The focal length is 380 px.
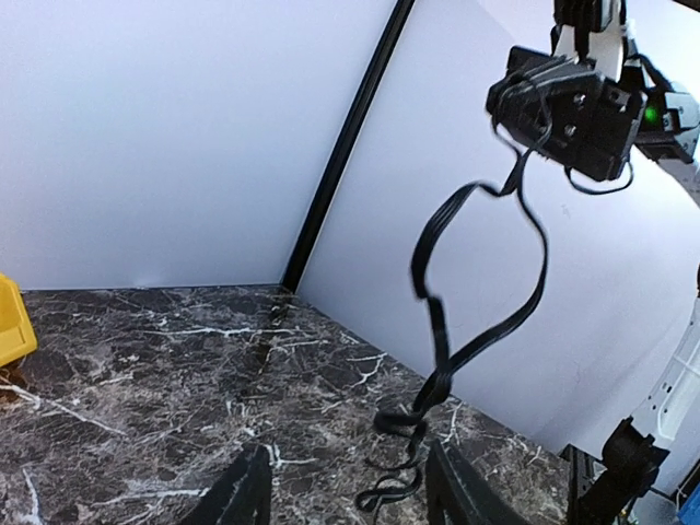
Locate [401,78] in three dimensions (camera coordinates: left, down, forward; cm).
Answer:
(-14.1, -42.9, 78.8)

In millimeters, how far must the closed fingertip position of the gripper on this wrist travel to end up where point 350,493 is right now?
294

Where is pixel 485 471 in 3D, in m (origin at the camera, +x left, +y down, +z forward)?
(-0.196, 0.282, 0.431)

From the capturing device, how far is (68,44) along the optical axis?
33.0 cm

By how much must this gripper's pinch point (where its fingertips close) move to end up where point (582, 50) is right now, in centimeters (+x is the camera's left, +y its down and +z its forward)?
(-14.7, -18.6, 8.0)

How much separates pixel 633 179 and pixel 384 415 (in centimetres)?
59.8

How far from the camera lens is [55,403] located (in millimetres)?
265

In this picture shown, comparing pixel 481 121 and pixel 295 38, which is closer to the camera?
pixel 295 38

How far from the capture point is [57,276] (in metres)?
0.453

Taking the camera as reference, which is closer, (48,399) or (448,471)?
(448,471)

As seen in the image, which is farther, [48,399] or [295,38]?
[295,38]

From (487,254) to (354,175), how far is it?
353 mm

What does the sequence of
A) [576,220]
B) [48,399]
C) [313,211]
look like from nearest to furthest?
[48,399]
[576,220]
[313,211]

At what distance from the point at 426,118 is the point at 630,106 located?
627 millimetres

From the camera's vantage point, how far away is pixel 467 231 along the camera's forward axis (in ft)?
2.319

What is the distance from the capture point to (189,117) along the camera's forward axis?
53.4 cm

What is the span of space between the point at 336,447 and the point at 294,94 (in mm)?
618

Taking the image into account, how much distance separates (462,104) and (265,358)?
62.4 centimetres

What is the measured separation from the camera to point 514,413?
643mm

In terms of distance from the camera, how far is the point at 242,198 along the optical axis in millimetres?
702

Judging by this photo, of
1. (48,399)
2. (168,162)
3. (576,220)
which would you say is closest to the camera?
(48,399)

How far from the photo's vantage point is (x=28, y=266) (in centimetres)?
40.7

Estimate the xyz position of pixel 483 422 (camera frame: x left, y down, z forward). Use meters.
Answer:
(-0.243, 0.269, 0.567)

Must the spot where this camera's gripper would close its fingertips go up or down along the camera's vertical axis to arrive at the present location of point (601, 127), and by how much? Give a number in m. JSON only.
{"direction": "up", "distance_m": 0.139}

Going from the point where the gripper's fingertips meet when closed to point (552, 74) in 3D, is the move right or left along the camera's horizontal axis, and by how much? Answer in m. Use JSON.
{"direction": "right", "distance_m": 0.117}

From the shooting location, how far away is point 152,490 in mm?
241

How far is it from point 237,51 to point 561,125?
0.536 metres
